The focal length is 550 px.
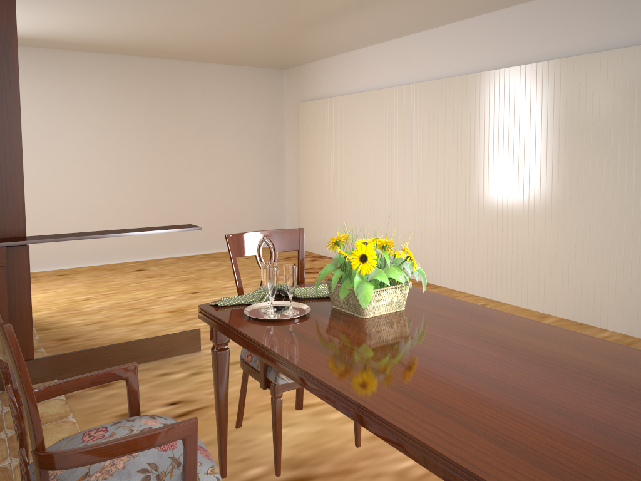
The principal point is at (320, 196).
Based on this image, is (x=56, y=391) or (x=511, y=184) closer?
(x=56, y=391)

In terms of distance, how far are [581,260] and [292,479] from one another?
2.86 m

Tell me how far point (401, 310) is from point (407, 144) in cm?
403

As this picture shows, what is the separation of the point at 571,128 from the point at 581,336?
3.01 m

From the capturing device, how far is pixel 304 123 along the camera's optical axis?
7.20 meters

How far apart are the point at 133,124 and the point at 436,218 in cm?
376

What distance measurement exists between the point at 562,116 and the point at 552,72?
346 mm

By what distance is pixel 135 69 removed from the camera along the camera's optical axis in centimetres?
660

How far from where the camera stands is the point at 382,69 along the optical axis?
5.95 metres

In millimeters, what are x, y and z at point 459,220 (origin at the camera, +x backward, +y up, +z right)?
(-5026, -223, 1265)

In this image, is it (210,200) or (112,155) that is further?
(210,200)

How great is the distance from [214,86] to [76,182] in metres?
2.07

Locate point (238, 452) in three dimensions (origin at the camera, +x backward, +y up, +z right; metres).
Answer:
(-2.32, -1.07, -0.34)

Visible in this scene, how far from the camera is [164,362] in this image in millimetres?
3356

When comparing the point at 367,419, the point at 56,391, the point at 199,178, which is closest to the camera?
the point at 367,419

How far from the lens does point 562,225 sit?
4165 millimetres

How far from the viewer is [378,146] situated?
5956mm

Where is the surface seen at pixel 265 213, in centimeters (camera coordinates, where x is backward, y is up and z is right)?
(-765, -24, -77)

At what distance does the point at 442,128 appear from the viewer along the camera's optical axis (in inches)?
203

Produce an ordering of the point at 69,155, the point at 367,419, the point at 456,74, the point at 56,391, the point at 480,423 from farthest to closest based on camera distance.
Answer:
1. the point at 69,155
2. the point at 456,74
3. the point at 56,391
4. the point at 367,419
5. the point at 480,423

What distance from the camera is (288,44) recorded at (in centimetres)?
600

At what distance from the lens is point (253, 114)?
747 cm

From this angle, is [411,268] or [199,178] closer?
[411,268]
